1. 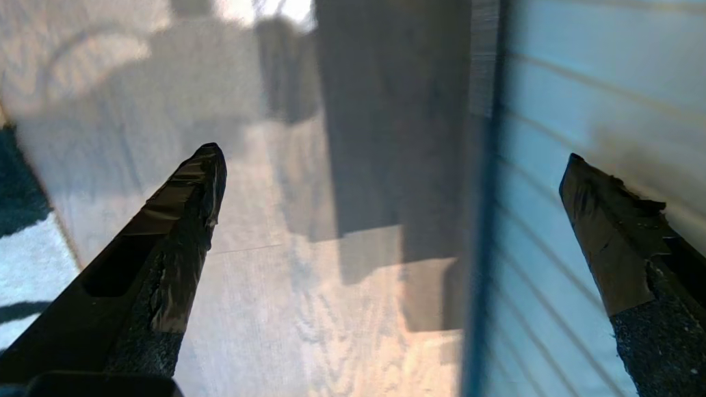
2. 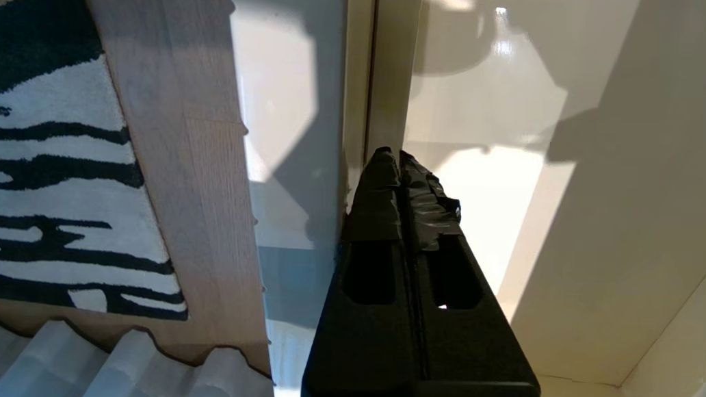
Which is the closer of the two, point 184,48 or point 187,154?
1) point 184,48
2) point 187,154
1
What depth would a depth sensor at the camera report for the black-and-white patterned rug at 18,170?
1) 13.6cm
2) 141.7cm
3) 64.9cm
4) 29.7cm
3
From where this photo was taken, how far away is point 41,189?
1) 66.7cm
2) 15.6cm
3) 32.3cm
1
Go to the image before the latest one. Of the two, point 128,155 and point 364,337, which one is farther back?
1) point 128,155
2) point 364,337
2
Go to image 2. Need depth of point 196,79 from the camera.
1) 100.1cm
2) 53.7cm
2
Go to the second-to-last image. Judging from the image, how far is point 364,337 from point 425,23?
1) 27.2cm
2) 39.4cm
2
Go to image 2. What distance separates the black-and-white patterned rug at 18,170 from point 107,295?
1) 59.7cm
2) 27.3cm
2
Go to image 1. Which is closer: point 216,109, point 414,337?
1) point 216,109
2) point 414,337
1
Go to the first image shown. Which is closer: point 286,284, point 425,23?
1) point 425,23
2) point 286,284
1
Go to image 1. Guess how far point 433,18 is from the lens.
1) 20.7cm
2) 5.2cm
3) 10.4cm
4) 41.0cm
4
